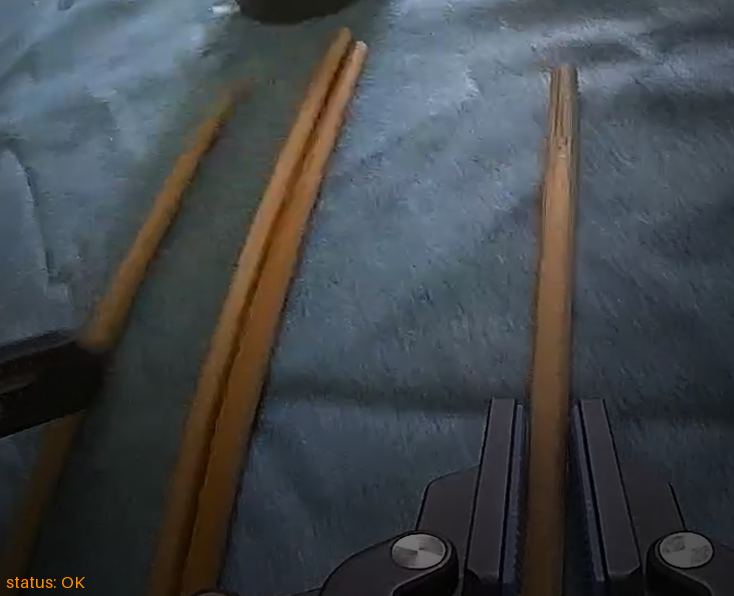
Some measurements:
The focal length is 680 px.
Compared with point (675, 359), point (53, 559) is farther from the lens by 4 centimeters.
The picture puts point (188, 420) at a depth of 16 centimeters.
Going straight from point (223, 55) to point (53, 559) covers 18 centimeters.
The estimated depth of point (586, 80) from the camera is 16 centimeters.
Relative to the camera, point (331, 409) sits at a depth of 15 centimeters.
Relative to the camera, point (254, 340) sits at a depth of 16 centimeters.
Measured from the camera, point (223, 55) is 23 centimeters away.
